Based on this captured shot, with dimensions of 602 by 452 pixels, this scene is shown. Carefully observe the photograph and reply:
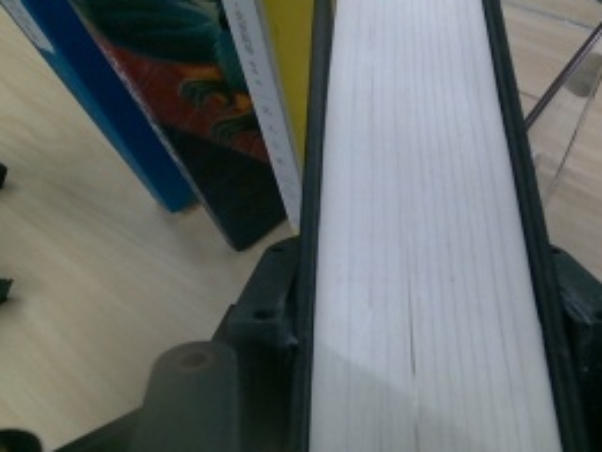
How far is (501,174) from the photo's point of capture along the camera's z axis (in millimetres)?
88

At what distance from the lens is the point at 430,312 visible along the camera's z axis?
0.076m

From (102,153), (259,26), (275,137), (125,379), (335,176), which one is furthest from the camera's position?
(102,153)

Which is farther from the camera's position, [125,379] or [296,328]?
[125,379]

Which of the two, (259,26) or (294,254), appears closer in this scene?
(294,254)

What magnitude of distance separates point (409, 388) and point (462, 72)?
71 millimetres

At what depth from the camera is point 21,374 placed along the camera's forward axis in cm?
31.3

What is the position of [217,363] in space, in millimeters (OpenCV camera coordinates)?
(-11, 18, 68)

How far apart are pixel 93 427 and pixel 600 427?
0.924 ft

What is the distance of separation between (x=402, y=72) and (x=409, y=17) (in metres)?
0.025

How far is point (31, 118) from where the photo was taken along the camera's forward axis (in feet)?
1.394

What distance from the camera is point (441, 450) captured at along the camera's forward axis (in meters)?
0.065

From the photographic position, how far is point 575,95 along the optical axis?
199 mm

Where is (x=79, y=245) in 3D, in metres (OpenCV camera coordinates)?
(-0.145, 0.013, 0.353)

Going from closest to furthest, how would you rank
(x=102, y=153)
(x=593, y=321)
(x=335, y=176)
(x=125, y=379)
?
(x=593, y=321) → (x=335, y=176) → (x=125, y=379) → (x=102, y=153)

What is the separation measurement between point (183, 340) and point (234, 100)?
0.469 ft

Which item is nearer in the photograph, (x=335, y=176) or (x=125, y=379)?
(x=335, y=176)

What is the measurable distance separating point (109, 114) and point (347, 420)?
9.74 inches

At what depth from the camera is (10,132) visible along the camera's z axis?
0.421 metres

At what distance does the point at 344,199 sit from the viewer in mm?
90

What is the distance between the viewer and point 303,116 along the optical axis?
0.675ft

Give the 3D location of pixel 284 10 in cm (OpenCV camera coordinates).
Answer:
(-0.5, -7.0, 16.8)

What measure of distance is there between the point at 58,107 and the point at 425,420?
431mm
